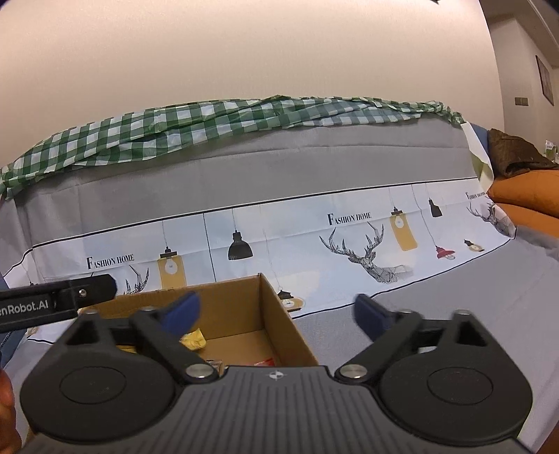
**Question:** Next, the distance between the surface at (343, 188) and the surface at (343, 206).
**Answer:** ~0.050 metres

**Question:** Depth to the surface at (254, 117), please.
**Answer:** ~0.602 metres

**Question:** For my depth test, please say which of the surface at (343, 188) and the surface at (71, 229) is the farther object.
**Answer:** the surface at (343, 188)

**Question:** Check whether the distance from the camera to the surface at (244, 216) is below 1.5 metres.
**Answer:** yes

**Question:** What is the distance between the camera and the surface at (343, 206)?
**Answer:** ~0.672 metres

